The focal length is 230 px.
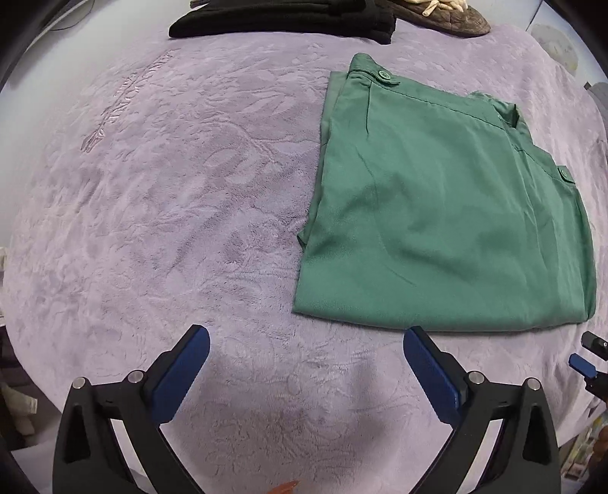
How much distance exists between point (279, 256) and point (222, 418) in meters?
0.206

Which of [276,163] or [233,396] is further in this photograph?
[276,163]

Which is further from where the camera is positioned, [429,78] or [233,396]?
[429,78]

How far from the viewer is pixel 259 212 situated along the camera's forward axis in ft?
0.903

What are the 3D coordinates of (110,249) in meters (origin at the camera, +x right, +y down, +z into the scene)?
(-0.285, -0.013, 0.259)

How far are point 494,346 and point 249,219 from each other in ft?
1.285

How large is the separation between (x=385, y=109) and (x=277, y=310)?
31.6 centimetres

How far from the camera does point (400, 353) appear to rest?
0.784 ft

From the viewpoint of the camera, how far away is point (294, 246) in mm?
270

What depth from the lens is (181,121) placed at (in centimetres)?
28.1

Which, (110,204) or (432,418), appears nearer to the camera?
(432,418)

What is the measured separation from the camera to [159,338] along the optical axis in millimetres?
235

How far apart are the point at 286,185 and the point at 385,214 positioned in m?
0.126

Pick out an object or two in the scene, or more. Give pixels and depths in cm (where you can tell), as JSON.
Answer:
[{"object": "lilac bedspread", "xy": [170, 189], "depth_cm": 28.0}, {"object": "green garment", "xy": [437, 212], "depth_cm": 25.4}, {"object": "folded black garment", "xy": [281, 18]}]

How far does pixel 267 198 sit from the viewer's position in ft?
0.917

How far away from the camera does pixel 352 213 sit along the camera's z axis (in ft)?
0.797

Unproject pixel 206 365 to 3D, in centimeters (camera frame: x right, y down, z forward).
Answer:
(-10.9, 12.1, 23.0)

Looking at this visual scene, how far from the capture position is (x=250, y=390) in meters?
0.225
